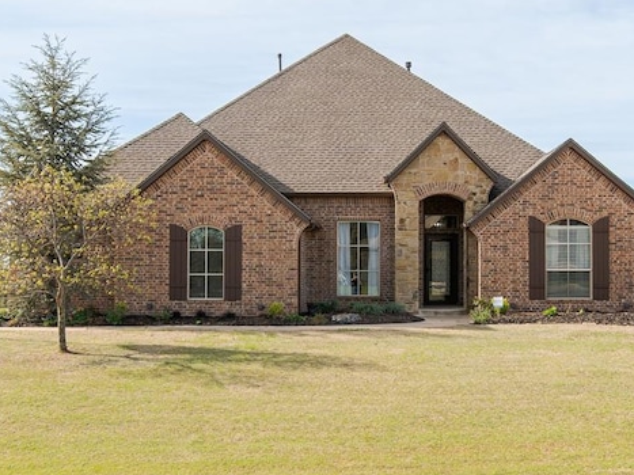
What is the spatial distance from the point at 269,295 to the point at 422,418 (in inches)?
461

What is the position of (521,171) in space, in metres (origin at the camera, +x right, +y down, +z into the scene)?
(6.64, -2.13, 25.98)

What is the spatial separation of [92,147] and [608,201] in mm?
15108

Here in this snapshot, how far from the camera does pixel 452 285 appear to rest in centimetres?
2693

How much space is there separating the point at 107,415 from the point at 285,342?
6334 millimetres

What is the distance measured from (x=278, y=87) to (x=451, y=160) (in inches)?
340

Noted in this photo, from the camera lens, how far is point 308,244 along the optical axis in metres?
25.5

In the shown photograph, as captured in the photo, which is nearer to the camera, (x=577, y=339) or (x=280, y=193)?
(x=577, y=339)

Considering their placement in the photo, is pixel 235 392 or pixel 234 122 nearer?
pixel 235 392

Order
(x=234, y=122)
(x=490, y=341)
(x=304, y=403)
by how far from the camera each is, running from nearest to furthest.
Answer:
(x=304, y=403) < (x=490, y=341) < (x=234, y=122)

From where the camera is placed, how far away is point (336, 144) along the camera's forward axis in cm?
2727

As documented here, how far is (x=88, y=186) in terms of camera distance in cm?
2303

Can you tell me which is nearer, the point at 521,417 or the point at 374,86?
the point at 521,417

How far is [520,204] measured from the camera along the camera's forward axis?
2341 centimetres

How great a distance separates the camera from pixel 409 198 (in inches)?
965

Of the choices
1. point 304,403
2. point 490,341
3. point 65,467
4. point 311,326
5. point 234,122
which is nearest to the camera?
point 65,467

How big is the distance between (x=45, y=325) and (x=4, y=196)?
592cm

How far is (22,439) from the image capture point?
37.1ft

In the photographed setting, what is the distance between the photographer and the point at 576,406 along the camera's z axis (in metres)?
12.3

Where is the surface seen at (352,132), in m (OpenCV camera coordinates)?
(1.22, -3.63, 27.81)

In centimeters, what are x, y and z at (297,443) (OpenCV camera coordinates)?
(-25, 276, 1080)

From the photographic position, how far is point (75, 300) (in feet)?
77.1

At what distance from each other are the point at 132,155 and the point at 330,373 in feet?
46.9
